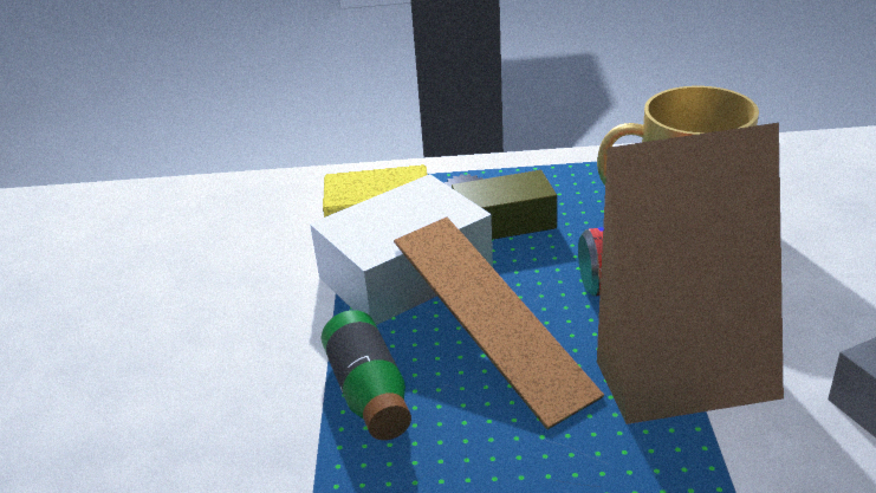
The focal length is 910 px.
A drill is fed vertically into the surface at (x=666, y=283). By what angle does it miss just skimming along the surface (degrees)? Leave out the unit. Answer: 20
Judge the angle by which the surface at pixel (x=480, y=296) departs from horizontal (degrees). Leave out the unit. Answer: 18
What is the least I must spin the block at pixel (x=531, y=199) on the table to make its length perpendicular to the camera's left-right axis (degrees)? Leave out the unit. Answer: 81
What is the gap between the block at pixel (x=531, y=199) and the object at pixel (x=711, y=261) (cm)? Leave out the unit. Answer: 17.6
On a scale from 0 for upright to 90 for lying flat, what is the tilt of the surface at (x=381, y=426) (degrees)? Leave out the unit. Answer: 0
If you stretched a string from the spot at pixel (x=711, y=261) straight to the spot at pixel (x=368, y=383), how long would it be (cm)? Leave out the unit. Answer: 23.7
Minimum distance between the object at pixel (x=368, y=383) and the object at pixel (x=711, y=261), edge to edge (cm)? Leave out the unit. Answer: 14.2
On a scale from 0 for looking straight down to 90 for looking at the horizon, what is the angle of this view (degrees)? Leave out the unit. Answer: 56
